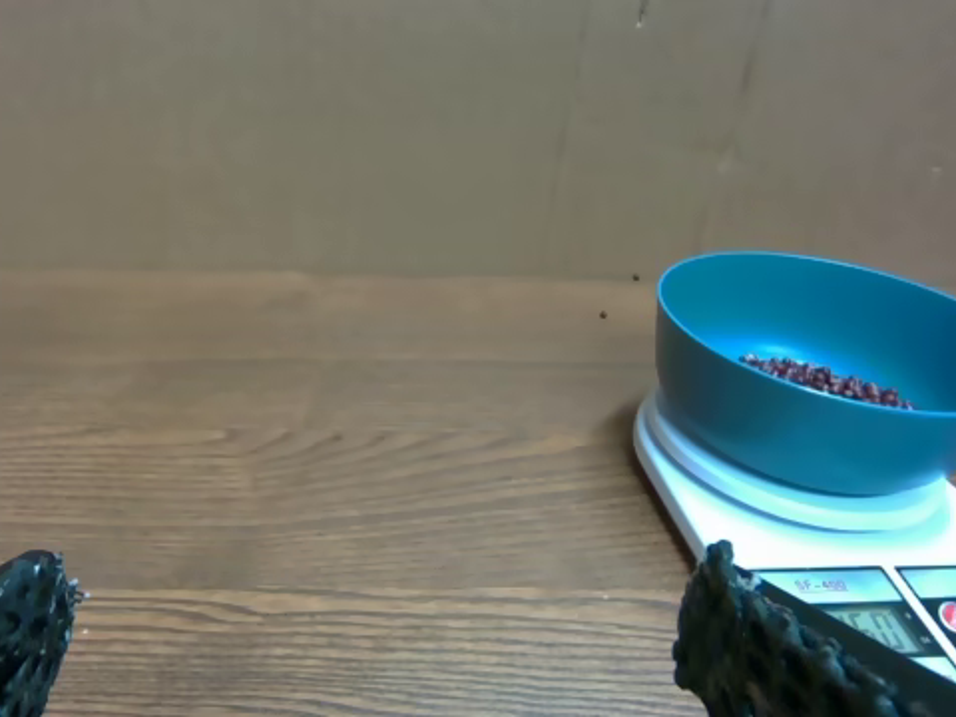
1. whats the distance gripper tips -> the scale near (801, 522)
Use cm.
About 28.7 cm
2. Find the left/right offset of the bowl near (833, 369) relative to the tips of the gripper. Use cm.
Right 27.0 cm
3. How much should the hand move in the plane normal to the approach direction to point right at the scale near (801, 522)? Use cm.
Right 19.5 cm, down 12.9 cm
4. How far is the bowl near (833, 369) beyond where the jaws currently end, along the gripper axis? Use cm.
About 27.6 cm
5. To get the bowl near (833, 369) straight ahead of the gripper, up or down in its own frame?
Down
